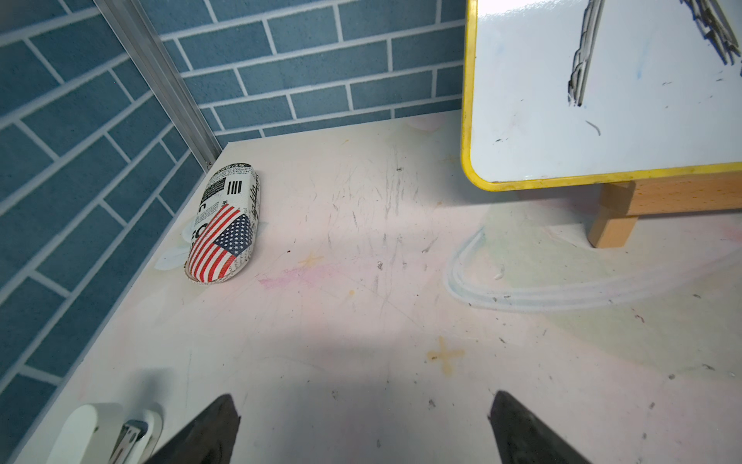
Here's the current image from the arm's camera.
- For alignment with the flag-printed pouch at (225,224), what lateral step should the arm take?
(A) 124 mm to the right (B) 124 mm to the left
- B
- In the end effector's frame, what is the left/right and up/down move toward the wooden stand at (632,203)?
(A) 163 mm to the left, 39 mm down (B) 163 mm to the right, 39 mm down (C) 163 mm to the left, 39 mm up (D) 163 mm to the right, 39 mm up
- D
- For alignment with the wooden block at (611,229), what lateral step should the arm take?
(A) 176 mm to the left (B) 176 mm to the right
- B
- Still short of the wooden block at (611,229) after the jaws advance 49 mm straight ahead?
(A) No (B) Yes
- B
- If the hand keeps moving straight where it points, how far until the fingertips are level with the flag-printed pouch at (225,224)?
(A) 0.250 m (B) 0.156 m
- B
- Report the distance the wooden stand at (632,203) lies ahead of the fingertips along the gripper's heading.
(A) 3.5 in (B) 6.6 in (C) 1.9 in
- A
